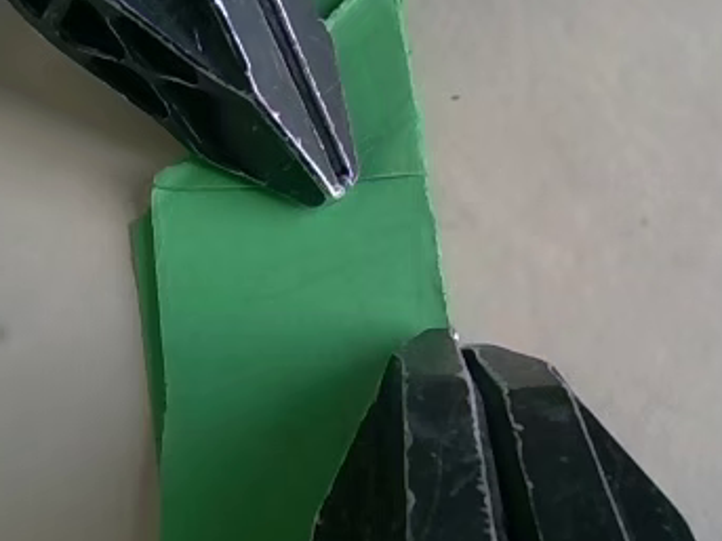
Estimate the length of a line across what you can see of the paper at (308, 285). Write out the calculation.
True size: about 3.9 cm
Edges: (140, 294), (440, 279)
Size in the image = sqrt((440 - 140)^2 + (294 - 279)^2) = 300 px
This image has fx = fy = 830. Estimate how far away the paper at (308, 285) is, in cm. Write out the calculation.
Depth = focal length * true size / size in the image = 830 * 3.9 / 300 = 10.8 cm
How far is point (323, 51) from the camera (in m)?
0.104
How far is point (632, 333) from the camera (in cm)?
10.9
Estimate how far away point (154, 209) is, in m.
0.111
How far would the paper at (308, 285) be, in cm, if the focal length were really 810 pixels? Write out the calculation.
Depth = focal length * true size / size in the image = 810 * 3.9 / 300 = 10.5 cm
